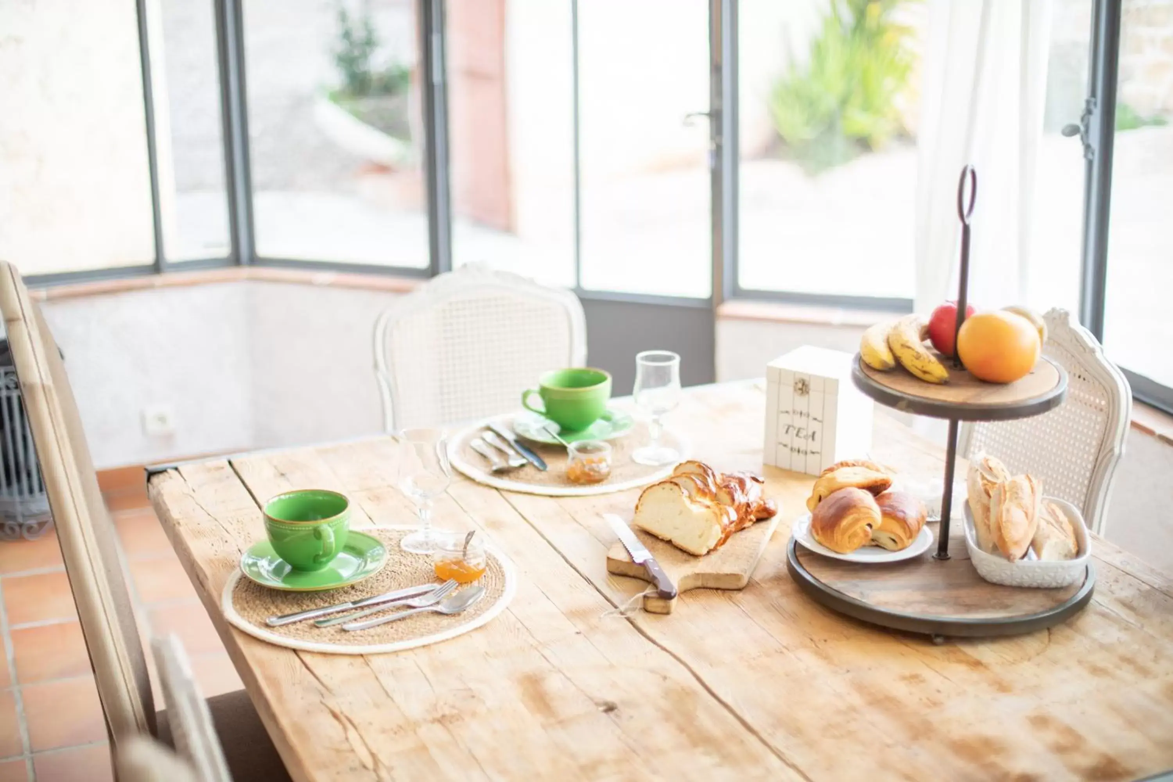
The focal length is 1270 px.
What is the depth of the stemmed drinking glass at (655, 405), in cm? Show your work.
Edge pixels: (657, 350), (655, 466)
Actual span ≈ 18.4 cm
Span in pixels = √((657 − 655)² + (466 − 350)²) = 116 px
Depth = focal length × actual span / span in pixels = 1270 × 18.4 / 116 = 201.4 cm
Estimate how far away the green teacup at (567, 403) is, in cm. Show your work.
Edge pixels: (521, 397), (609, 397)
Actual span ≈ 14.6 cm
Span in pixels = 609 − 521 = 88 px
Depth = focal length × actual span / span in pixels = 1270 × 14.6 / 88 = 210.7 cm
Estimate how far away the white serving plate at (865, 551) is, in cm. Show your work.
Edge pixels: (792, 532), (932, 544)
Actual span ≈ 17.9 cm
Span in pixels = √((932 − 792)² + (544 − 532)²) = 141 px
Depth = focal length × actual span / span in pixels = 1270 × 17.9 / 141 = 161.2 cm
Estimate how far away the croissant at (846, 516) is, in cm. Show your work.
Edge pixels: (810, 519), (882, 519)
Actual span ≈ 9.0 cm
Span in pixels = 882 − 810 = 72 px
Depth = focal length × actual span / span in pixels = 1270 × 9.0 / 72 = 158.8 cm
